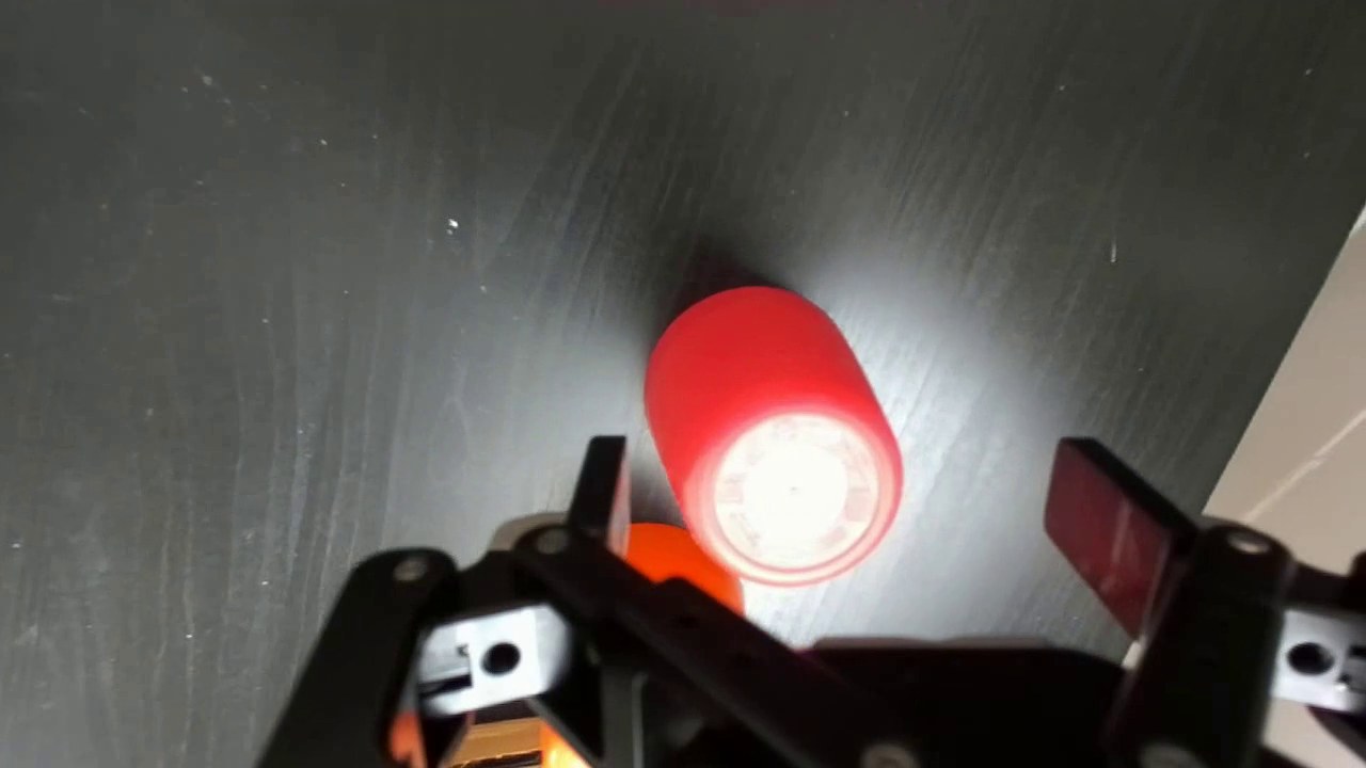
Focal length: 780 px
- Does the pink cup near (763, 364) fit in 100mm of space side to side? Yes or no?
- yes
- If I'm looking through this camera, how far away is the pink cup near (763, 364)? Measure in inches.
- 8.0in
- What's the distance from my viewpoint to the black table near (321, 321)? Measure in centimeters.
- 25.8cm
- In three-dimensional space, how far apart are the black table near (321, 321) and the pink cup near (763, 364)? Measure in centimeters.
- 15.2cm
